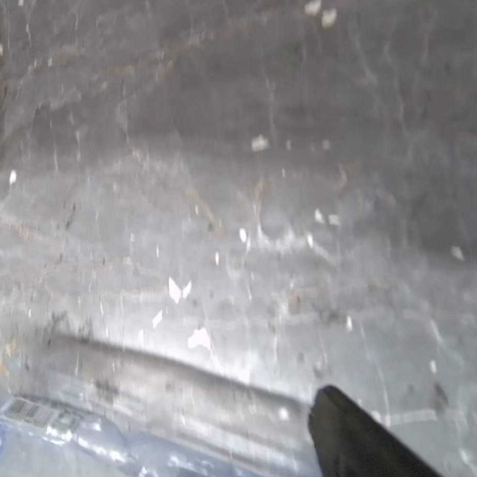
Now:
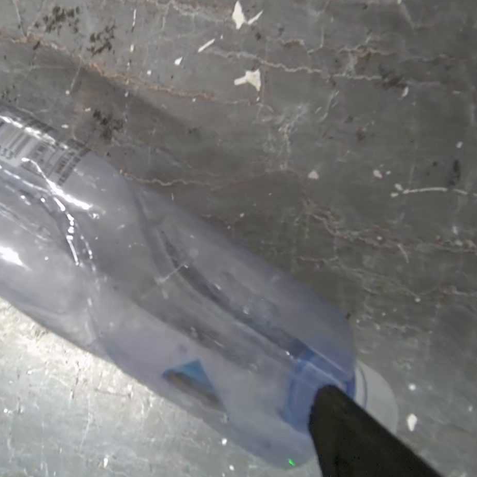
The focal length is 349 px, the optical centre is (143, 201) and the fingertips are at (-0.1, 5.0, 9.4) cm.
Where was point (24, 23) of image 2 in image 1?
[38, 329]
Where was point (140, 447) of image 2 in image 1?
out of view
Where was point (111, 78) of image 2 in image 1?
[100, 356]
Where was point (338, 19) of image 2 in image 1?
[258, 272]
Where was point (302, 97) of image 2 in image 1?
[248, 345]
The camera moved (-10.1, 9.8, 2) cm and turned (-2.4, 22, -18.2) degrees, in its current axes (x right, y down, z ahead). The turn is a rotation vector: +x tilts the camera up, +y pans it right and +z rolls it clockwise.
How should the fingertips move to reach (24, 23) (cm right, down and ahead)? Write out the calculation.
Match in image 1: (38, 329)
Lens distortion: small, but non-square pixels can throw off triangulation
Depth ≈ 14.6 cm
Right of the camera ≈ -5.0 cm
Down from the camera ≈ -7.0 cm
Offset = (right, down, depth) − fingertips = (-5.0, -7.0, 14.6) − (-0.1, 5.0, 9.4) = (-4.9, -12.0, 5.2) cm
Is that point where the fingertips would close? no
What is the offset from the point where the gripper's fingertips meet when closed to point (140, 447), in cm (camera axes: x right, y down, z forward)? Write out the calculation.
Match in image 1: out of view, so can't triangulate
Depth ≈ 15.6 cm
Right of the camera ≈ -0.1 cm
Down from the camera ≈ 10.3 cm
Offset = (right, down, depth) − fingertips = (-0.1, 10.3, 15.6) − (-0.1, 5.0, 9.4) = (0.0, 5.3, 6.2) cm
Is that point where the fingertips would close? no
